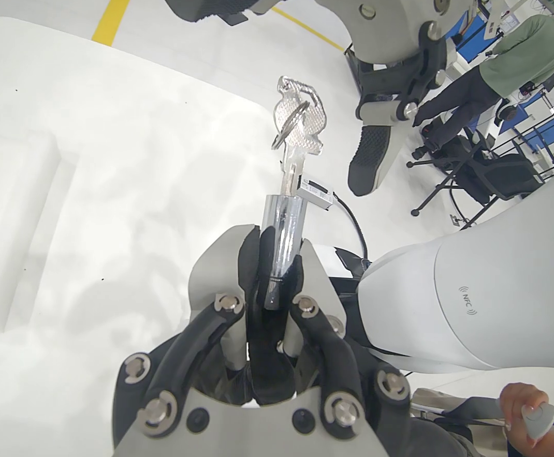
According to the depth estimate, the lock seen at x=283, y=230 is 11 cm from the camera.
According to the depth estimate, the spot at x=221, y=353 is 8 cm from the camera.
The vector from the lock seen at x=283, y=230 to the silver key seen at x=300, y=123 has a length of 5 cm.
